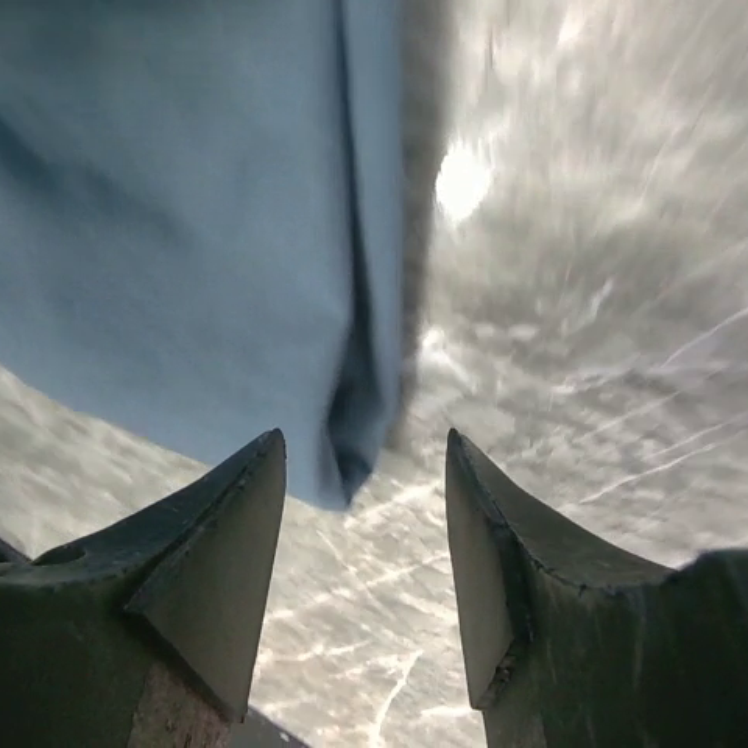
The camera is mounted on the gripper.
In which direction and by how much should the end effector translate sideways to align with the blue-grey cloth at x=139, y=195? Tell me briefly.
2.7 in to the left, approximately.

How far forward is the blue-grey cloth, measured from the fingertips along where the gripper points? Tell me briefly.
Looks like 3.0 in.

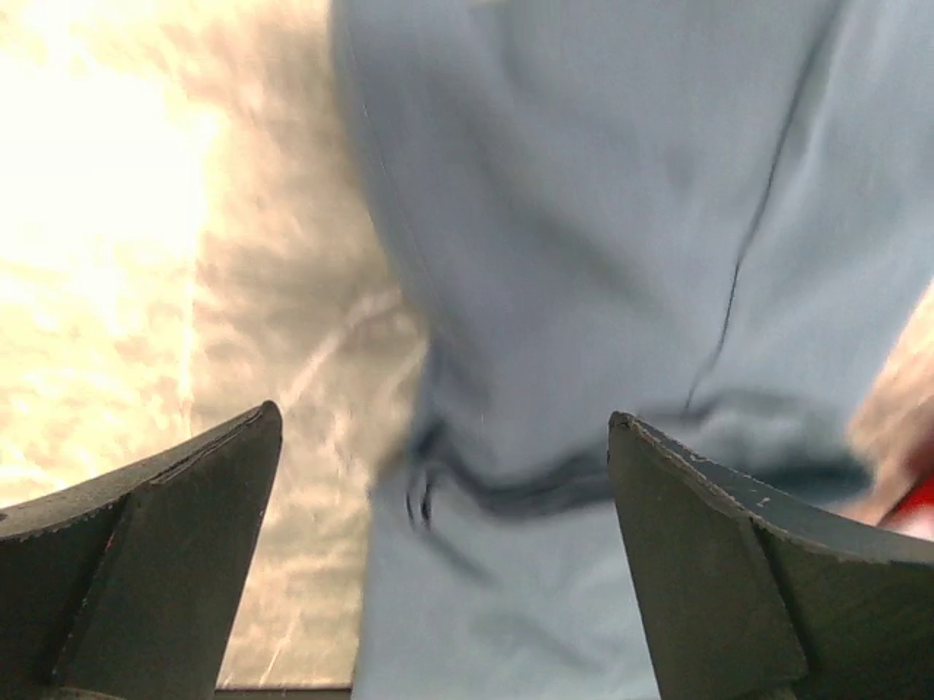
In which direction and by how much should the end effector translate sideways to align with the blue-grey cloth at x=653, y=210? Tell me briefly.
3.0 in to the right, approximately.

How far forward is the blue-grey cloth, measured from the fingertips along where the gripper points? Tell me briefly.
Looks like 3.9 in.

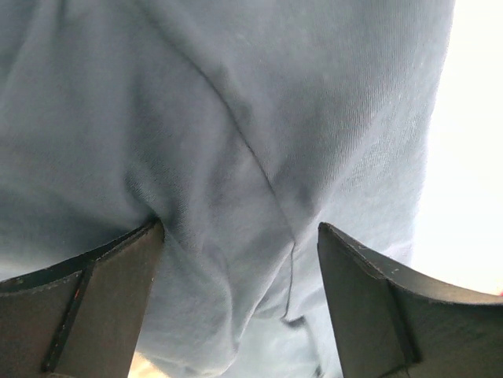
How far forward is the blue-grey cloth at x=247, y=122, measured from the fingertips along where the gripper points? Tell me briefly.
Looks like 0.8 in.

